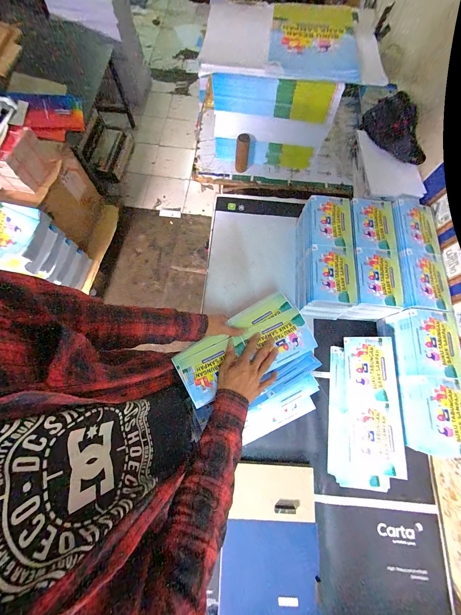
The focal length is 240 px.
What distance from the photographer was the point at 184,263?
1629 mm

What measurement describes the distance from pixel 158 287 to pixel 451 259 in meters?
1.469

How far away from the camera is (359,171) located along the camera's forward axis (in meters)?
0.806

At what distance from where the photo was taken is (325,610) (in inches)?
20.27

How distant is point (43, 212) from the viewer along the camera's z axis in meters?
1.125

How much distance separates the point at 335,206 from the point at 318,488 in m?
0.726

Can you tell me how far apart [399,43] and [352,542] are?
1.829 metres

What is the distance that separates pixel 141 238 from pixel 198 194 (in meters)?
0.584

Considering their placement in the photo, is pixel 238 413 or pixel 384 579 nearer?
pixel 238 413

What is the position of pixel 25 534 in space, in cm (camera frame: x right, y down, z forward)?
(-15.4, 17.0, 17.9)

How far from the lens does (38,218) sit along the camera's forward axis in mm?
1060

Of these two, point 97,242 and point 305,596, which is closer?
point 305,596

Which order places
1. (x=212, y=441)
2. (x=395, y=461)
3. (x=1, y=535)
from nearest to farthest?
(x=1, y=535) → (x=212, y=441) → (x=395, y=461)

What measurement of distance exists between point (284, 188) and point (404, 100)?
1.505 ft

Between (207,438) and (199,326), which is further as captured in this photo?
(199,326)

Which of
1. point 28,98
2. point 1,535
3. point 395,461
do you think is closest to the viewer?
point 1,535

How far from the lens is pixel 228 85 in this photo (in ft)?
2.016

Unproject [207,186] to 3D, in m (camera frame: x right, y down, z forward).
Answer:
(-0.080, -0.426, 0.837)

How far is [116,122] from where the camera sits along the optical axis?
6.467 ft

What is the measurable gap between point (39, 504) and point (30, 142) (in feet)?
4.623

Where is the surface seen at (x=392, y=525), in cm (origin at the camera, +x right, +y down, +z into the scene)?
(37.6, 50.6, 55.4)

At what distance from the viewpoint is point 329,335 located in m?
0.702

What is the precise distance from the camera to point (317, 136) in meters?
0.723
